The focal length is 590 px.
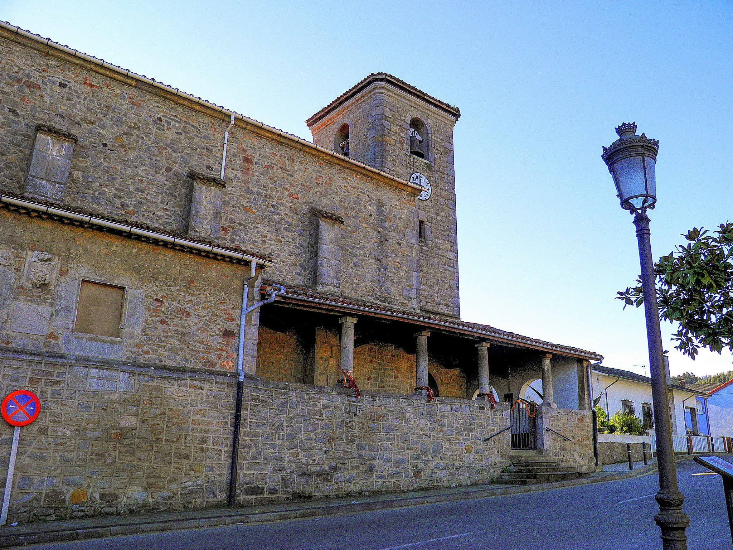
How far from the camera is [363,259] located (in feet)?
55.3

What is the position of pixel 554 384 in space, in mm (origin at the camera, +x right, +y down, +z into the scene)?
(5978, 3469, 18719)

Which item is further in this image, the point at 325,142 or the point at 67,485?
the point at 325,142

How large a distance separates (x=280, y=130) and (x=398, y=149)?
5516mm

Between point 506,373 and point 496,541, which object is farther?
point 506,373

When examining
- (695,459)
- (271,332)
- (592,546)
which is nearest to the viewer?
(695,459)

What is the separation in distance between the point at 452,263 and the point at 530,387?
5670 millimetres

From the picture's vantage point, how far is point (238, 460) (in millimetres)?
10578

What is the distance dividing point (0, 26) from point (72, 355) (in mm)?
7618

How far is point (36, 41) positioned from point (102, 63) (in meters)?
1.33

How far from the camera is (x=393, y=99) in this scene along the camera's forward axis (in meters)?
20.7

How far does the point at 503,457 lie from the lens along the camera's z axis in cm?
1502

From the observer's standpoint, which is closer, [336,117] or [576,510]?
[576,510]

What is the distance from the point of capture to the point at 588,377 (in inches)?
717

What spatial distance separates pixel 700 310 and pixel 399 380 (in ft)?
37.5

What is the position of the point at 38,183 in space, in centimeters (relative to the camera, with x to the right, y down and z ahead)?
(-658, -183, 1183)

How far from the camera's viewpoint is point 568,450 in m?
16.8

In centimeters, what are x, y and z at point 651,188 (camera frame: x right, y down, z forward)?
(238, -73, 493)

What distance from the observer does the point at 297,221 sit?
1588 centimetres

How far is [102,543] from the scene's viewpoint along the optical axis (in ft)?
24.1

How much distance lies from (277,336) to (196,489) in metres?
4.97

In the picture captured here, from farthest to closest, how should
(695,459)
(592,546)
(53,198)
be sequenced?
(53,198)
(592,546)
(695,459)

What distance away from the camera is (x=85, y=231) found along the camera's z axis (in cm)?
988
